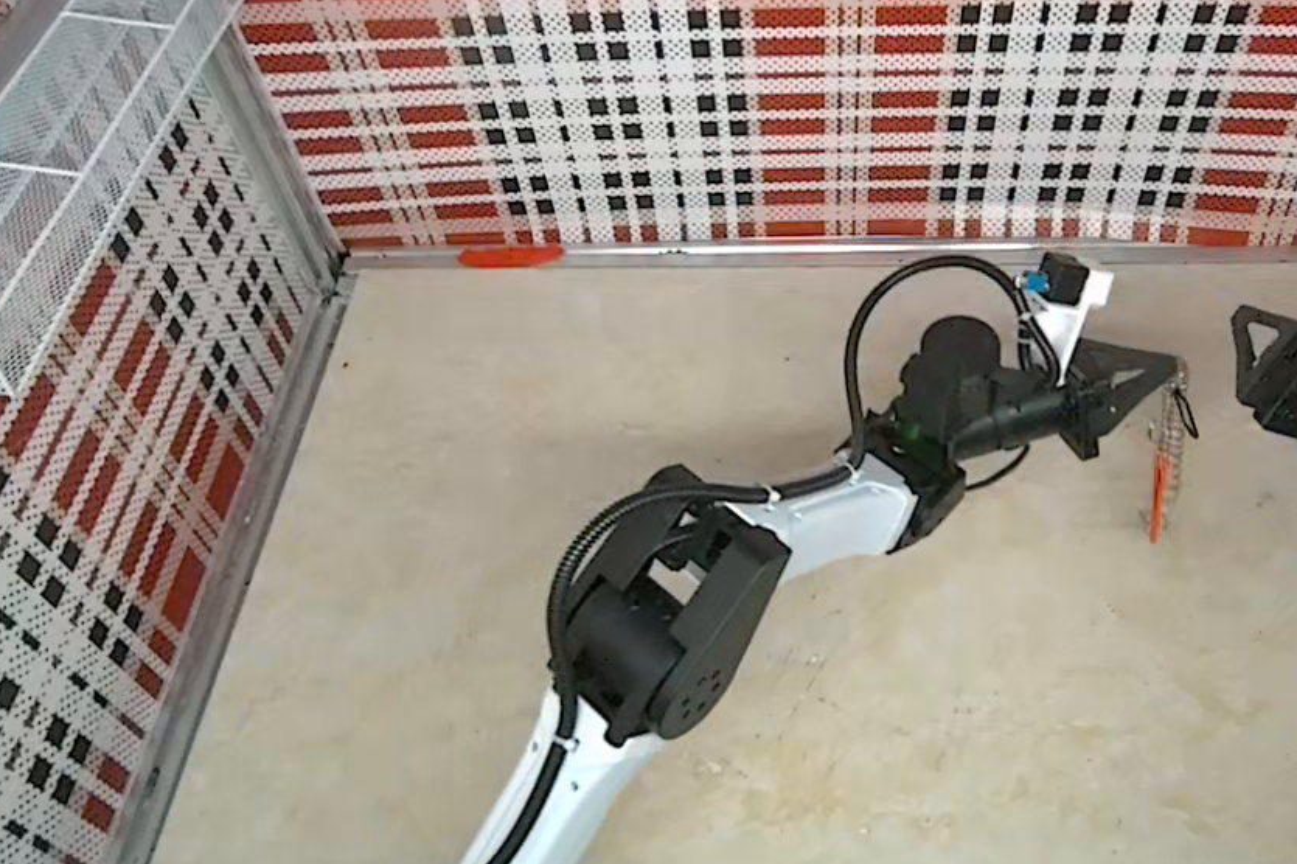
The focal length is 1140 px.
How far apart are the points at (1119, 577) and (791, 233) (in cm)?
54.4
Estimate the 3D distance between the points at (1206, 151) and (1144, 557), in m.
0.47
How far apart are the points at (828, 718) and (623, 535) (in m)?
0.35
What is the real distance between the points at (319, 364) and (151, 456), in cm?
22.4
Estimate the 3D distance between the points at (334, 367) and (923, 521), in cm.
68.3
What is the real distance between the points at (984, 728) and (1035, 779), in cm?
5.5
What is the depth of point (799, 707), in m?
0.92
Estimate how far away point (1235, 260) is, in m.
1.27
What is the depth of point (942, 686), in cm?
93.2
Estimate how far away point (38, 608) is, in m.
0.83
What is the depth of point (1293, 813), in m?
0.86
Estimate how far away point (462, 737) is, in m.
0.90
